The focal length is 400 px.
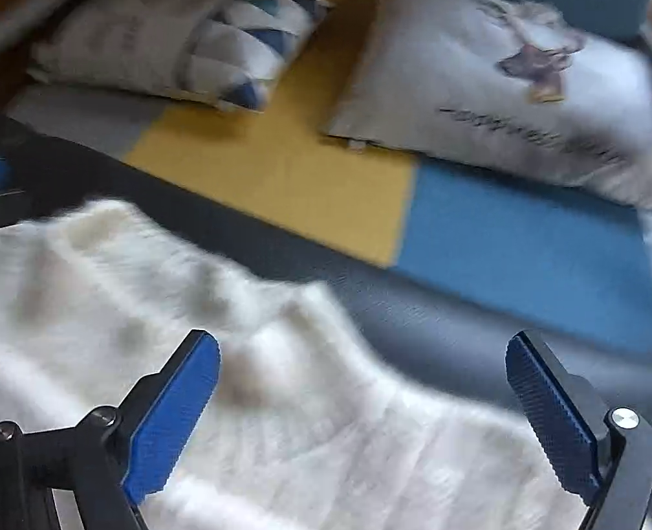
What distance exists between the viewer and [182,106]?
1.764 ft

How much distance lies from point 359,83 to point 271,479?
0.486 meters

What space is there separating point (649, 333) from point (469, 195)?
10.86 inches

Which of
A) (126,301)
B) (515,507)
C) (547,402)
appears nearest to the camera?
(547,402)

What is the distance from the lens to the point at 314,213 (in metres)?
0.428

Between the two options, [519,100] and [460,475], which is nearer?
[460,475]

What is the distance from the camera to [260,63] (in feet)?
1.594

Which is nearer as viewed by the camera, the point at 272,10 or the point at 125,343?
the point at 125,343

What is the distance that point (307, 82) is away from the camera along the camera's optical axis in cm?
56.7

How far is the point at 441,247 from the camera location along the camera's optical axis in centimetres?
40.5

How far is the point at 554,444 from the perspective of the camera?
0.077 metres

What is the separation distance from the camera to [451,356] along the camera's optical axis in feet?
0.505

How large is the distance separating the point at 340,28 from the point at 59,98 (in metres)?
0.552

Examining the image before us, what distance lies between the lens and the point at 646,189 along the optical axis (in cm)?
41.9

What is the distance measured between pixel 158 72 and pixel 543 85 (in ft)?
1.750

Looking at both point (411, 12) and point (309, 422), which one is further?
point (411, 12)

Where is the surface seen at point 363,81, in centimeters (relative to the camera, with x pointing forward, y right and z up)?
(48.8, 4.6, 24.2)

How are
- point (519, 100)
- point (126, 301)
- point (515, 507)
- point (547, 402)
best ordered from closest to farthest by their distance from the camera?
point (547, 402) < point (515, 507) < point (126, 301) < point (519, 100)

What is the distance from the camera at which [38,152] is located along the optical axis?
0.726 feet

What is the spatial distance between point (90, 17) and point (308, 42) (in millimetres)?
420

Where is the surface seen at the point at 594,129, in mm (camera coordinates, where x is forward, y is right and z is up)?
(411, 346, 171)

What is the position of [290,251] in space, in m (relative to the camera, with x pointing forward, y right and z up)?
(0.182, -0.016, 0.006)

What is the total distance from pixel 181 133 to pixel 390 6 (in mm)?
364
